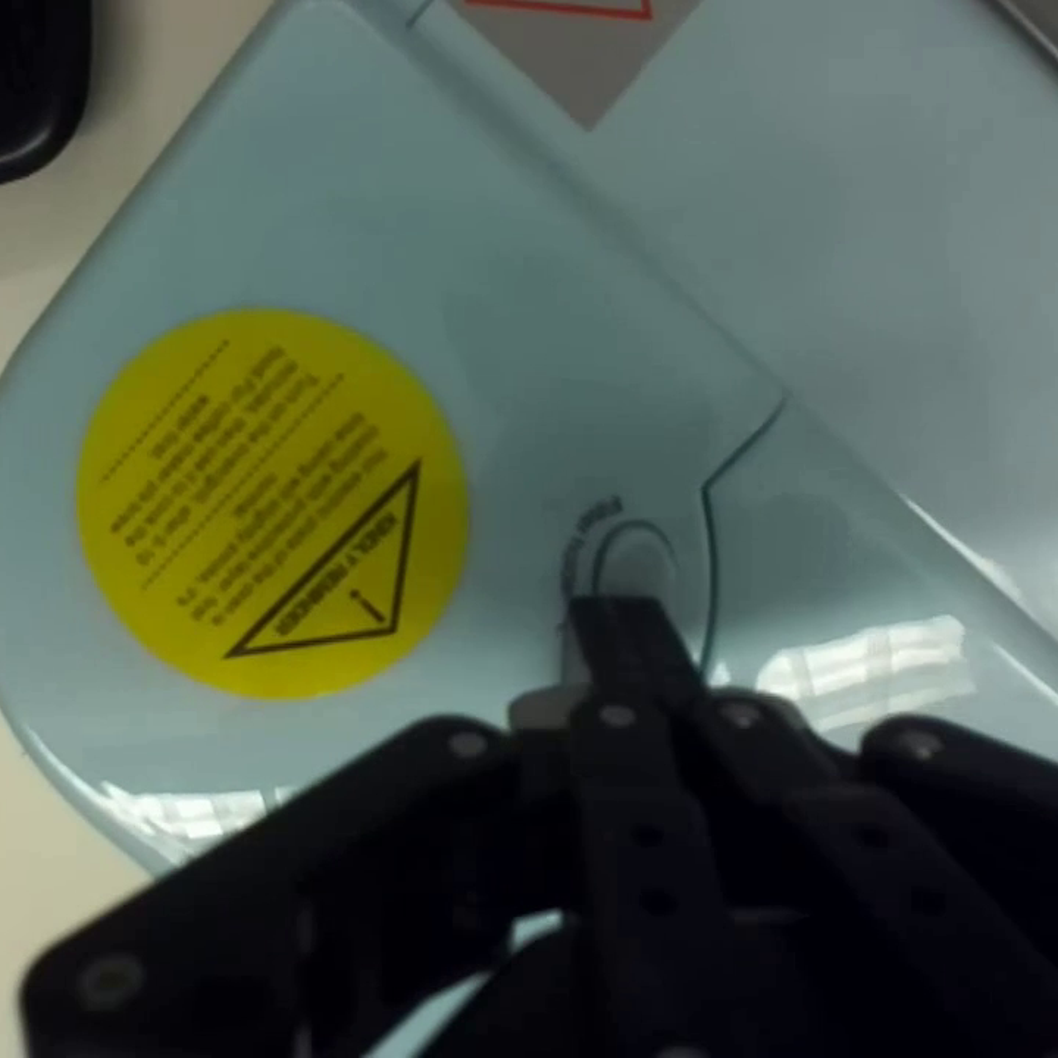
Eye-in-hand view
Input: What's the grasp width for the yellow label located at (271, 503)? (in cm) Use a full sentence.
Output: The yellow label located at (271, 503) has a width of 6.6cm.
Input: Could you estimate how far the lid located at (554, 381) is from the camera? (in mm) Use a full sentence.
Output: The range from the camera to the lid located at (554, 381) is 171mm.
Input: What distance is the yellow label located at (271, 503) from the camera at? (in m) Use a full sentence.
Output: From the viewpoint of this photo, the yellow label located at (271, 503) is 0.180m away.
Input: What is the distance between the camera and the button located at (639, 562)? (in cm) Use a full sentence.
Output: The estimated depth of the button located at (639, 562) from the camera is 17.6cm.
